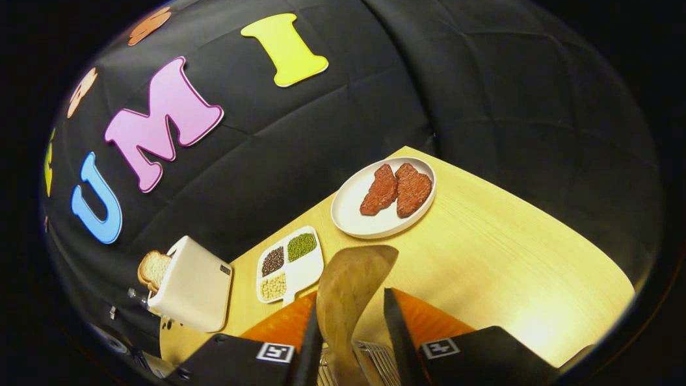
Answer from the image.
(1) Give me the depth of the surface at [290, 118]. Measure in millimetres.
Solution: Roughly 524 millimetres.
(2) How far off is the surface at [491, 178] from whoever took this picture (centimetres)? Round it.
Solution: Roughly 71 centimetres.
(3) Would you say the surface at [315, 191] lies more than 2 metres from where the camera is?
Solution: No.
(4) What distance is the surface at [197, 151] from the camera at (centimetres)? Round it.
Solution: Roughly 44 centimetres.
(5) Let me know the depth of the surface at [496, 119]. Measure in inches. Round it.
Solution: Roughly 21 inches.
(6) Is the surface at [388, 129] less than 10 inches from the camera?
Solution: No.
